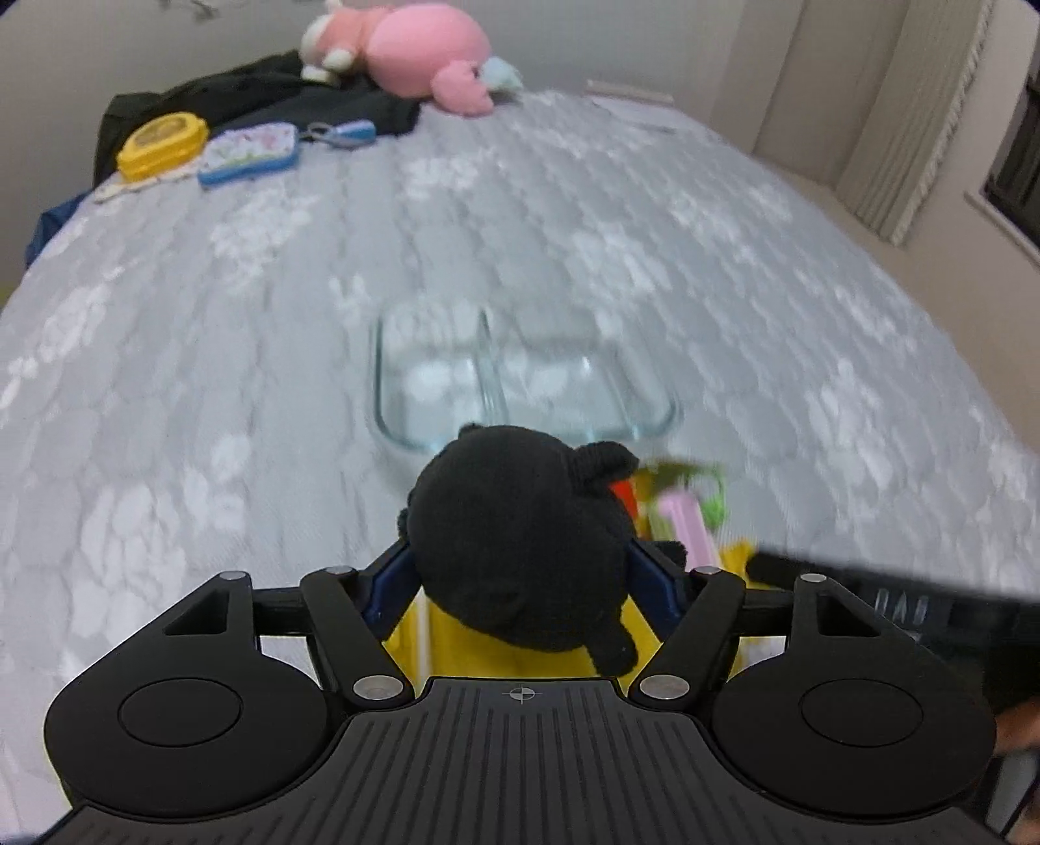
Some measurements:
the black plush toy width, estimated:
6 cm
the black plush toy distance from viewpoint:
12 cm
